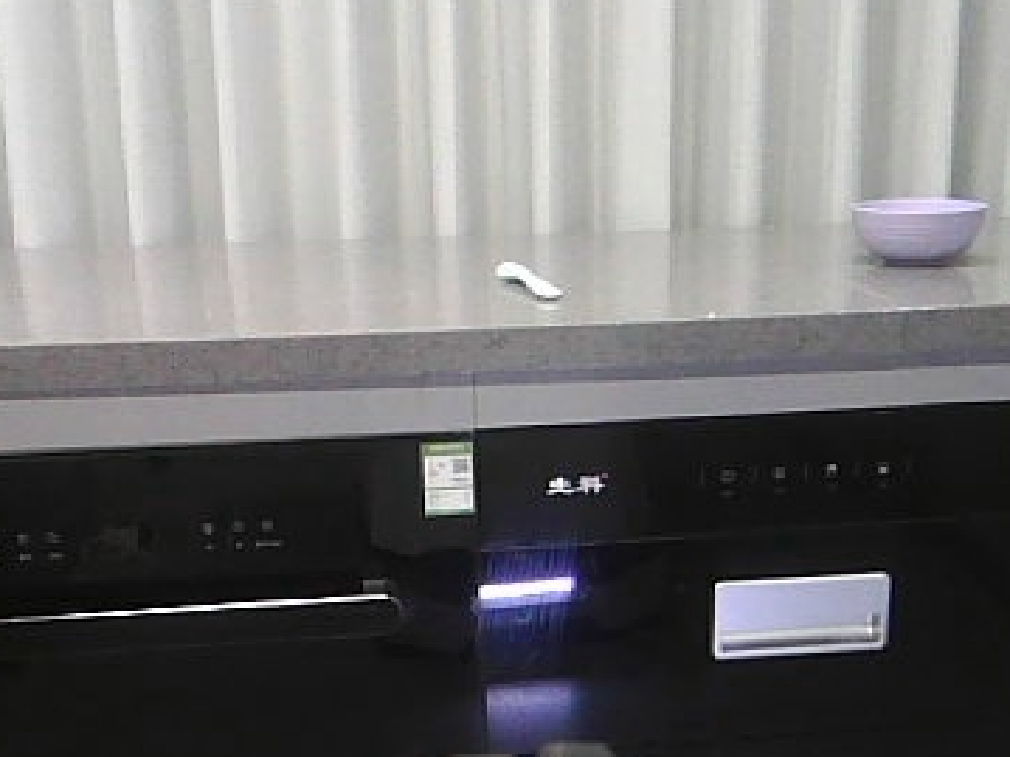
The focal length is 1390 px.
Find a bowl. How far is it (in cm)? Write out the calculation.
Pixel: (927, 229)
Endpoints: (856, 230), (977, 230)
Size in the image = 977 − 856 = 121 px
Actual size ≈ 11.5 cm
Depth = focal length × actual size ÷ size in the image = 1390 × 11.5 ÷ 121 = 132.1 cm
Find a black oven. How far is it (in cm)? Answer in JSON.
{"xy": [128, 707], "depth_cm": 120.5}
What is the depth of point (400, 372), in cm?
115.3
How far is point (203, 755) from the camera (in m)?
1.230
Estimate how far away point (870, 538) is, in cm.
125.9
